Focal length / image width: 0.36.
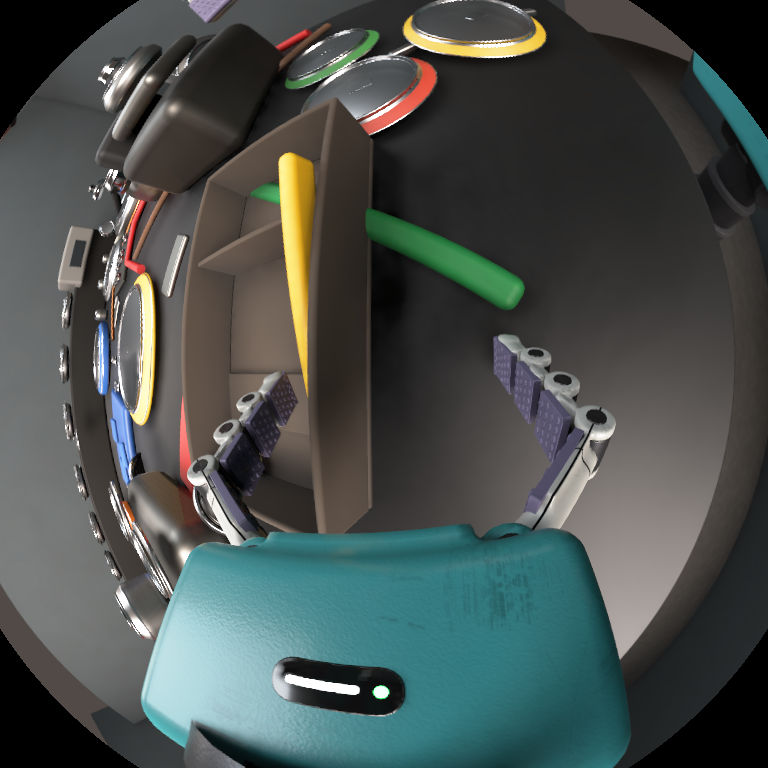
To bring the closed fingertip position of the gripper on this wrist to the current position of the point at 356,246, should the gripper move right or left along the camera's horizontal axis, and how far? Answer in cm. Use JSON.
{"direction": "left", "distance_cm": 2.0}

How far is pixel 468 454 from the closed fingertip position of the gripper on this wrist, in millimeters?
73

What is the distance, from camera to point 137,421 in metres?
0.401

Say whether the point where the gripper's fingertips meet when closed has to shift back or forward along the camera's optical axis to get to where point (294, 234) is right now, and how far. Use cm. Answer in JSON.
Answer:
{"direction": "back", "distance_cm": 3.1}

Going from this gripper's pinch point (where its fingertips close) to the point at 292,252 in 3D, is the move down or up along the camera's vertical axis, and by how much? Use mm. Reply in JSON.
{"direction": "up", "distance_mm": 58}

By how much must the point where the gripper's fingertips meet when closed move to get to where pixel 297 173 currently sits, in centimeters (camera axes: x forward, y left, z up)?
(-3.9, 4.9, 10.4)

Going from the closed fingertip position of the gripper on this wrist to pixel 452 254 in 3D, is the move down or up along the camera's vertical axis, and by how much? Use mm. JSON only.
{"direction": "up", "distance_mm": 68}

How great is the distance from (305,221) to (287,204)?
0.014 meters

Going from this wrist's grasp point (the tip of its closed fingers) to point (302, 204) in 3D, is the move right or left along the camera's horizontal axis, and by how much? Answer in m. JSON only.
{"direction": "left", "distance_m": 0.045}

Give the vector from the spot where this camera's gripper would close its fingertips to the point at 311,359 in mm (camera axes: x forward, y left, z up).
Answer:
(-21, 38, 4)

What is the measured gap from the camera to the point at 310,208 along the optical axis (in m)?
0.124

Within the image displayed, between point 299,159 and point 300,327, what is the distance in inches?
3.79

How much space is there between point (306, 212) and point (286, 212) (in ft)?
0.038

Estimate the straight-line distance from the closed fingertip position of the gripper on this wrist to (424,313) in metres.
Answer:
0.048

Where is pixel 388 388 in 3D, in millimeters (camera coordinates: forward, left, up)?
(182, -3, -3)

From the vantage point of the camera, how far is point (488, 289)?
0.453 feet

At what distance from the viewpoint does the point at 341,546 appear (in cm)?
4.6

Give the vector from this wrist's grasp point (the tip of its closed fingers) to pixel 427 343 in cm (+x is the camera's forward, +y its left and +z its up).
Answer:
(2.0, -2.4, 1.8)

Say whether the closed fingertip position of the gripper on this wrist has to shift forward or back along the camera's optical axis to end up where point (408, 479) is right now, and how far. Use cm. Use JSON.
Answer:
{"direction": "forward", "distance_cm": 3.1}

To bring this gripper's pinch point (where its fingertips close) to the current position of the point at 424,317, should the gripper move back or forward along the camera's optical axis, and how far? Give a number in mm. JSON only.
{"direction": "forward", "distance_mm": 19}
